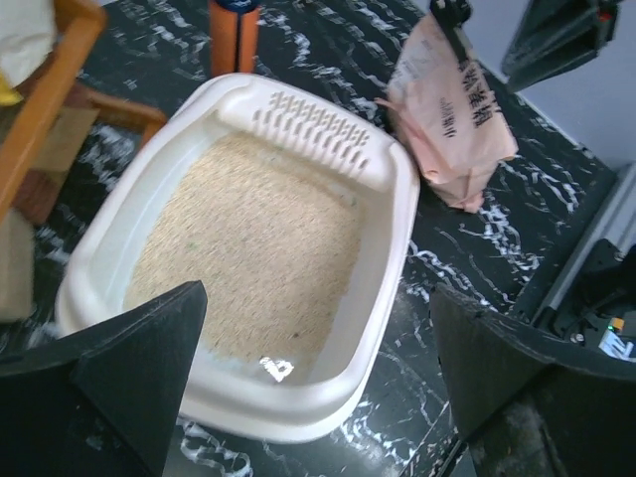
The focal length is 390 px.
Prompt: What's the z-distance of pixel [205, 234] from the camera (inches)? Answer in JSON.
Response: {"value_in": 17.4}

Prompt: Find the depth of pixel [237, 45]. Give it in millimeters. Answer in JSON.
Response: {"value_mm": 466}

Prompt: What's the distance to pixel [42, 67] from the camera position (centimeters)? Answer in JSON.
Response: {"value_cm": 31.7}

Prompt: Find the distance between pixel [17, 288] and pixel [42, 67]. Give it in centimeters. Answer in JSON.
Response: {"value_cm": 19.6}

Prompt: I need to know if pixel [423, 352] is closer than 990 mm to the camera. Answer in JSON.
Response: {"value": true}

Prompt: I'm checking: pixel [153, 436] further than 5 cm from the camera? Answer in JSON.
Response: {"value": true}

